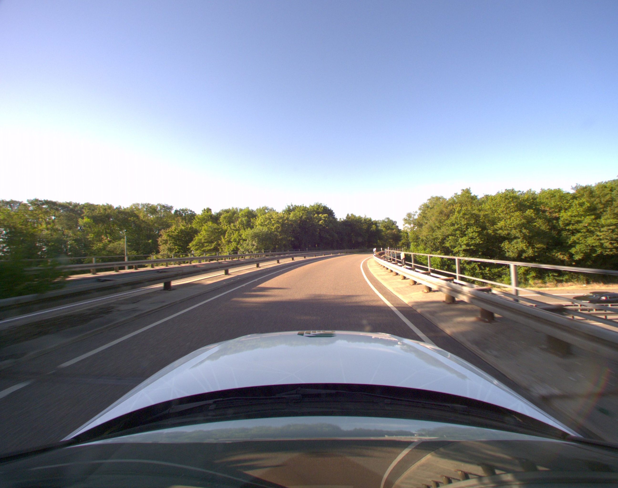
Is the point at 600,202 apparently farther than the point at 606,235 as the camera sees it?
Yes

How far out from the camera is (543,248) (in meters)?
41.9

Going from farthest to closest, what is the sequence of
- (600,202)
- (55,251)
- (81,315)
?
(600,202) > (81,315) > (55,251)

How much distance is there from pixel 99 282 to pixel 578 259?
184 feet

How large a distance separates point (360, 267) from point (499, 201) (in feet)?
123

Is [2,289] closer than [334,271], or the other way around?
[2,289]

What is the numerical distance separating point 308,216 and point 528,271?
41.5 meters

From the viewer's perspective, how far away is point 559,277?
37448mm

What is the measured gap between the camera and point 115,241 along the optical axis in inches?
3036

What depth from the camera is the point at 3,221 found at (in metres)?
67.7

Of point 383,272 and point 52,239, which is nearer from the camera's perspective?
point 383,272

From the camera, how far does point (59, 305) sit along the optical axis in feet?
13.5

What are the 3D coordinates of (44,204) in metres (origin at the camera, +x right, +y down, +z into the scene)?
(-92.65, -12.91, 79.68)

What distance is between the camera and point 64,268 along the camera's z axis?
404cm

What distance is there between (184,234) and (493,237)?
64158 millimetres

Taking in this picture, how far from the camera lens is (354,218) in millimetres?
72531

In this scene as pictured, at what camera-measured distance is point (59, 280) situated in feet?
13.5

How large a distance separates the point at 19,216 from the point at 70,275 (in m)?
118

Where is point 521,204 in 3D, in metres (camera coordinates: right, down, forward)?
(35.37, -6.40, 39.32)

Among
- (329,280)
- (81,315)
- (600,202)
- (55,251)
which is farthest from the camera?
(600,202)

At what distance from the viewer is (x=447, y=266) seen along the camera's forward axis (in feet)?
135

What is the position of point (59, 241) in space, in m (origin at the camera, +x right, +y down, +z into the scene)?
(-76.76, -0.46, 69.88)

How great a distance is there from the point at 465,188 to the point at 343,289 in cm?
6538
